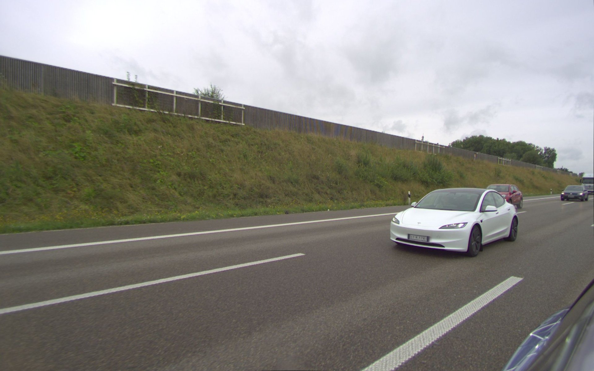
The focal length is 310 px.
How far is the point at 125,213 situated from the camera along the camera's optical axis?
44.7 feet

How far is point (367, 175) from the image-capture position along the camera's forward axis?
95.7 ft

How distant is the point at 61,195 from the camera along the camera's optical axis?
12.8 meters

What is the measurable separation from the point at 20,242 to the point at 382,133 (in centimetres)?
4106

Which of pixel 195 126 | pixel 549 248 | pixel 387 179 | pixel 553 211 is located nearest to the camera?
pixel 549 248

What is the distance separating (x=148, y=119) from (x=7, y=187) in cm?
984

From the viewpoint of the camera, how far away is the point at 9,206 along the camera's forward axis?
465 inches

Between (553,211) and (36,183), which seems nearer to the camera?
(36,183)

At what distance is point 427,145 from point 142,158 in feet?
151

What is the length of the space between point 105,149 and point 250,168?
28.3ft

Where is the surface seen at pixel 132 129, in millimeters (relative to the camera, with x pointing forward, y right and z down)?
(19047, -9976, -3155)

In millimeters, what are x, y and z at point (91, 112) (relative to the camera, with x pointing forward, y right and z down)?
(18839, -12385, -4096)

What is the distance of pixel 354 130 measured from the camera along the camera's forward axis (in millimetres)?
38752

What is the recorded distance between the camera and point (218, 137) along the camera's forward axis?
23.2 metres

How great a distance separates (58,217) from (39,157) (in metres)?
5.91

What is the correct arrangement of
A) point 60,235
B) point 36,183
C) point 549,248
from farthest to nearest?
point 36,183 > point 60,235 > point 549,248

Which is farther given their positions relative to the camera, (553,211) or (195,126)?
(195,126)

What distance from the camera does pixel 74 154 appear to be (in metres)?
15.5

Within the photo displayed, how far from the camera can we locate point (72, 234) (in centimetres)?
858

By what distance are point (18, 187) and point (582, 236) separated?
19.9 m

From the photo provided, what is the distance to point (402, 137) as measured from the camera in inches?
1819

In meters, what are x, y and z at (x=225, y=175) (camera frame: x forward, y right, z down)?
(19.62, -4.31, -0.40)

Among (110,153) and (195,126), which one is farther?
(195,126)
